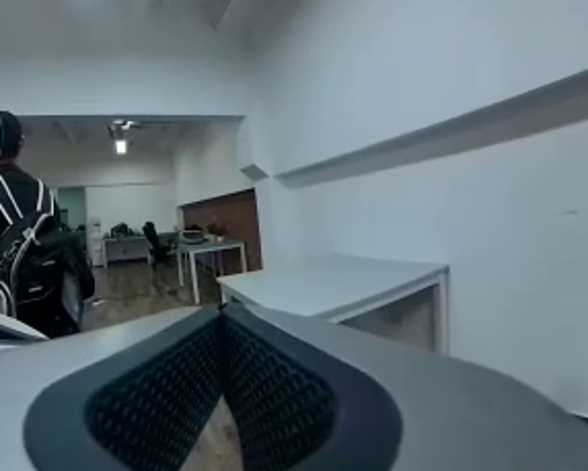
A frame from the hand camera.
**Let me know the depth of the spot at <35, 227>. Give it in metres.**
It's about 0.859m away.

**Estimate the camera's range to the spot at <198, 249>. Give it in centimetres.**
Maybe 410.3cm.

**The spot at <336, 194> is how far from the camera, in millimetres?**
Close to 2527mm.

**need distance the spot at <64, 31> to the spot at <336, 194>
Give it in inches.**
That's roughly 117.6in.

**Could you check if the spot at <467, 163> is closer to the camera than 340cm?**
Yes

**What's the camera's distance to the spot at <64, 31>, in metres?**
Depth: 1.997m.

